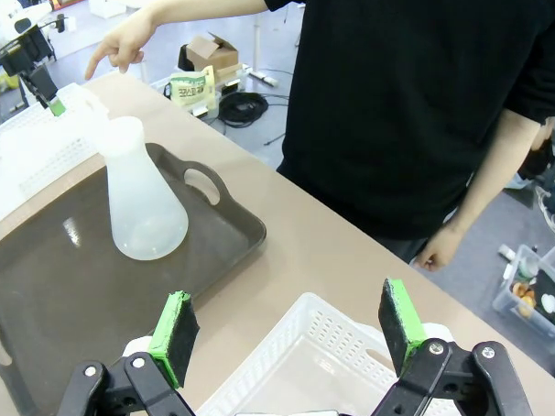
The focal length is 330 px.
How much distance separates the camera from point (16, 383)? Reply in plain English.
Approximately 0.269 m.
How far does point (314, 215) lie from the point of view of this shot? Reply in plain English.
Depth: 0.464 m.
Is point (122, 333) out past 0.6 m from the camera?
Nope
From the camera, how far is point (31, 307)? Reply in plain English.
0.342 m.
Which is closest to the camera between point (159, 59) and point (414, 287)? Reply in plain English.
I'd say point (414, 287).
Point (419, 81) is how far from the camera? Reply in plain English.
I'd say 0.353 m.
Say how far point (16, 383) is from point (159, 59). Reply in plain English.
Estimated: 3.129 m.
